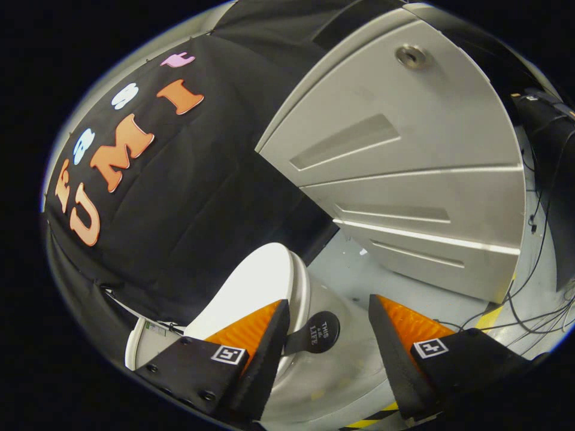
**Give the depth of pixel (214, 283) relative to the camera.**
About 111.6 centimetres.

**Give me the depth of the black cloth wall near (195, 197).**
Somewhere near 95.0 centimetres.

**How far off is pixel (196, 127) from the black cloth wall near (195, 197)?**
It comes to 41.9 centimetres.

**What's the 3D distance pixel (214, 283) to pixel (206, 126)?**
103.4 centimetres or so.

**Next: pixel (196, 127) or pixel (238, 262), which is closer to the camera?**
Pixel (196, 127) is closer.

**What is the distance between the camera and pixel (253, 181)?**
About 103.2 centimetres.

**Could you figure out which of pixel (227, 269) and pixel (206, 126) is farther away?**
pixel (227, 269)

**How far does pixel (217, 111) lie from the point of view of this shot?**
Around 86.3 centimetres.

